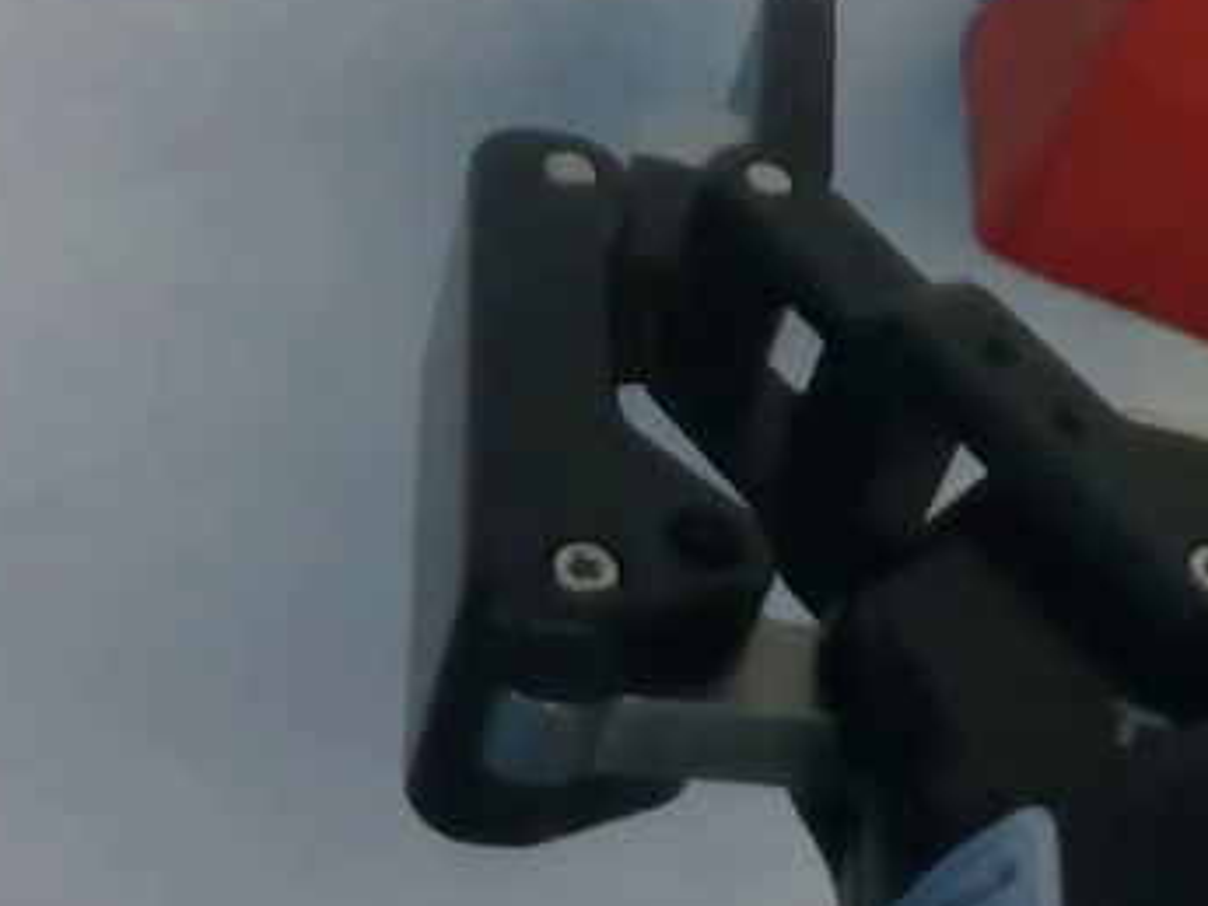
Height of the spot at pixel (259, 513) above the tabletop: 0in
